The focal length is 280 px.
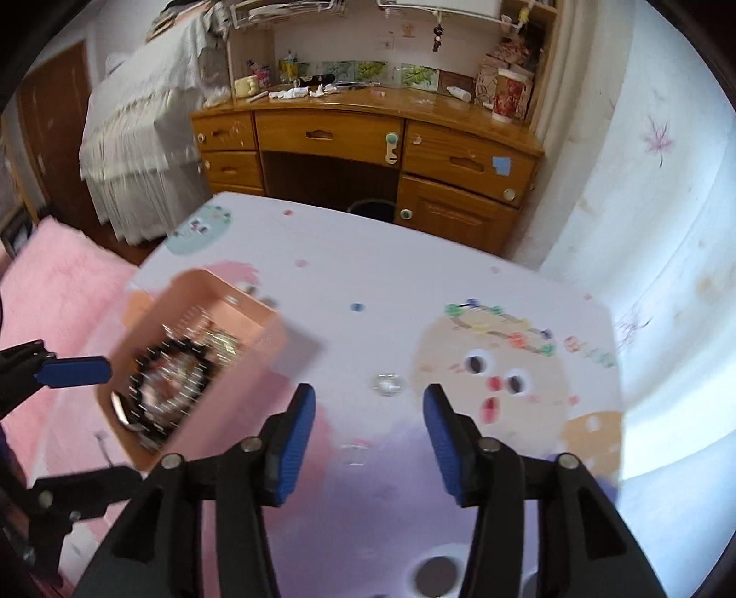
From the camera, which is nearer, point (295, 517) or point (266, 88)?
point (295, 517)

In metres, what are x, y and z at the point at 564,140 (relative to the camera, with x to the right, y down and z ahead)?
(0.410, -0.371, 0.398)

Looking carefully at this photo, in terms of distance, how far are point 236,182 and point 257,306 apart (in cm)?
95.0

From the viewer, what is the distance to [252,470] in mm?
64

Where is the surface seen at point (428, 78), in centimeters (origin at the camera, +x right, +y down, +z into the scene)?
(23.6, -94.8, 80.5)

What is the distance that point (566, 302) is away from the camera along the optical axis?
0.988 feet

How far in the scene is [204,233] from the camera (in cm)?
35.0

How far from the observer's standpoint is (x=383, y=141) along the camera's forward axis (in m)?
0.63

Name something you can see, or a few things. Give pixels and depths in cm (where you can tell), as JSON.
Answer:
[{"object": "table", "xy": [460, 285], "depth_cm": 30.5}, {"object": "small clear ring", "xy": [388, 384]}]

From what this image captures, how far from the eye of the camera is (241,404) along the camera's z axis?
21.8cm

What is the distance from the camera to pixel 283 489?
6.4cm

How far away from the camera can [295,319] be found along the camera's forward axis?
27.1 centimetres

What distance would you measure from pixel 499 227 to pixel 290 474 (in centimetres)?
78.8

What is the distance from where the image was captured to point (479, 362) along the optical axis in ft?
0.82

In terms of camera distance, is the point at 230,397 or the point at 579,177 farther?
the point at 579,177

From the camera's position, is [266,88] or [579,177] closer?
[579,177]

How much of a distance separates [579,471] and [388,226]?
1.142 ft

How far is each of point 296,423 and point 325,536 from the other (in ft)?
0.48
